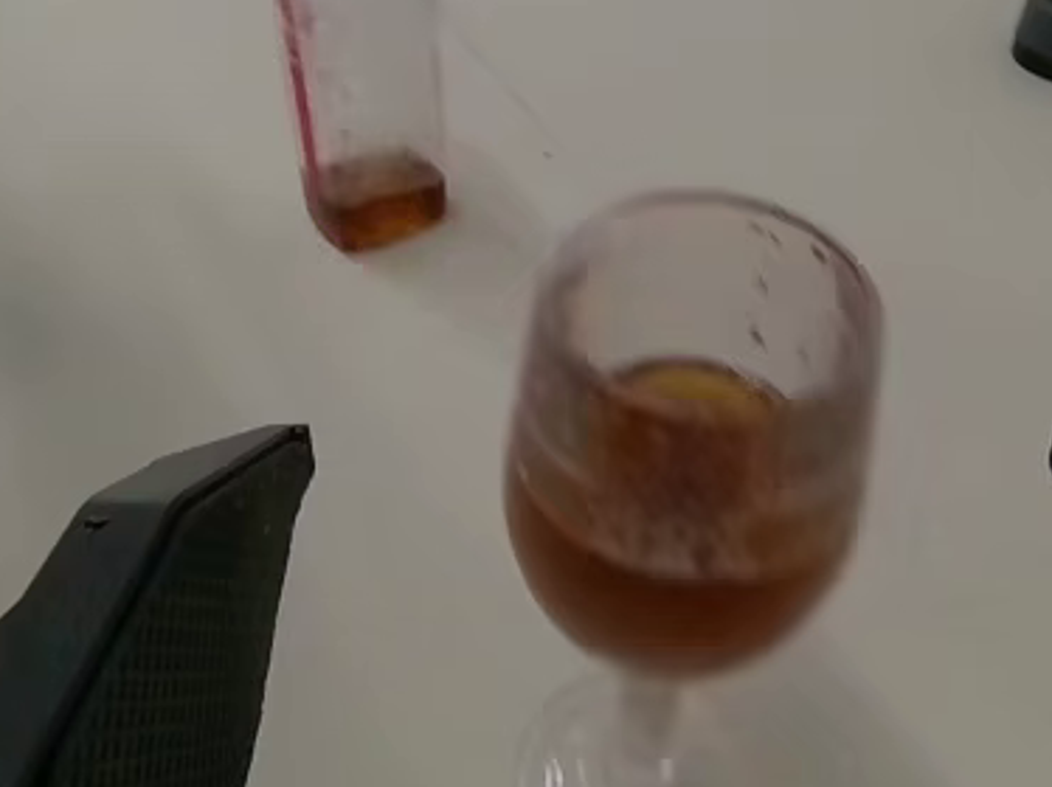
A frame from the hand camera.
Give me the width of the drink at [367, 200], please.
About 5.5 cm.
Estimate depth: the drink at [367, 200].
About 46.2 cm.
